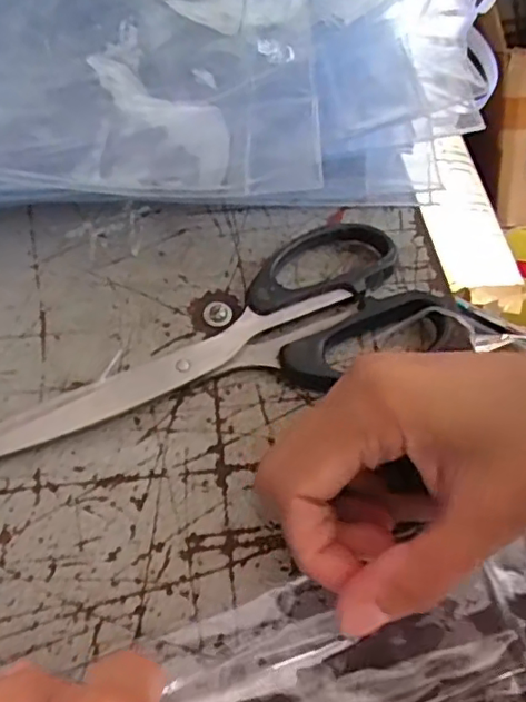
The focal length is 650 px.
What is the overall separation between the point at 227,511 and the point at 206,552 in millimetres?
16

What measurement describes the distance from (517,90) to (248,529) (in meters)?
0.864

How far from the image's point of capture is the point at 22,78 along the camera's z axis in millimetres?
300

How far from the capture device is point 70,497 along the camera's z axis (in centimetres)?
22.9

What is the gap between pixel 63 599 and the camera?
21.0 cm

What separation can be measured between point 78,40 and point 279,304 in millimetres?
171

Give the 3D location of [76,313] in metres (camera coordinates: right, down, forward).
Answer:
(-0.078, -0.016, 0.272)

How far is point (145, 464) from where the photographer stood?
235 mm

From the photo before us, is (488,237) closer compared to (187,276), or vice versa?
(187,276)

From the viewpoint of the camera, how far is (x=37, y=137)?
0.287 m

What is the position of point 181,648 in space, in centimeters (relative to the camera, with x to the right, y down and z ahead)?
(-2.5, 9.2, 20.3)

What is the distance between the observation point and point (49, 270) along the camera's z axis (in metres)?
0.285

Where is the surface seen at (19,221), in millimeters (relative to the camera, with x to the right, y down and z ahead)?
(-113, -60, 300)

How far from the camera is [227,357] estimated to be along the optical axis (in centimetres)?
25.6

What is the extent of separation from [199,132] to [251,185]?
0.045m

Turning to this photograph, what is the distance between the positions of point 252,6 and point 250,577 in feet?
0.848

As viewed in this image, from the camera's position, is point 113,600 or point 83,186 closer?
point 113,600

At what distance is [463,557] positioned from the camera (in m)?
0.179

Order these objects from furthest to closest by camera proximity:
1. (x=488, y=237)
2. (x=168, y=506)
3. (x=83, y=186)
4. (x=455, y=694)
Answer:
(x=488, y=237) > (x=83, y=186) > (x=168, y=506) > (x=455, y=694)

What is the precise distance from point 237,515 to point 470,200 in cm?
77.1

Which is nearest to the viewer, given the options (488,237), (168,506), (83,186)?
(168,506)

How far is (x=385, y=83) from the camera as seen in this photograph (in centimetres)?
29.3

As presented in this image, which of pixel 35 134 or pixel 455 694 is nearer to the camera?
pixel 455 694
